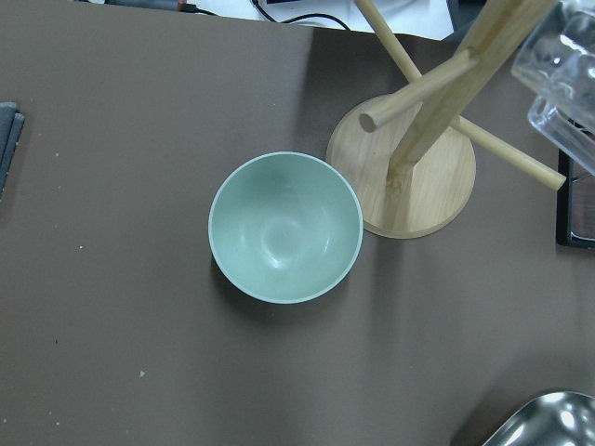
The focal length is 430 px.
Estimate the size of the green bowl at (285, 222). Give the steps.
Physical size ~ 13.4 cm
Edges: (208, 228), (362, 228)
Size in the image = 362 - 208 = 154 px
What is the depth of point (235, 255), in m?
0.40
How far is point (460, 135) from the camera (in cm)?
43.9
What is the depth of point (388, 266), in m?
0.42
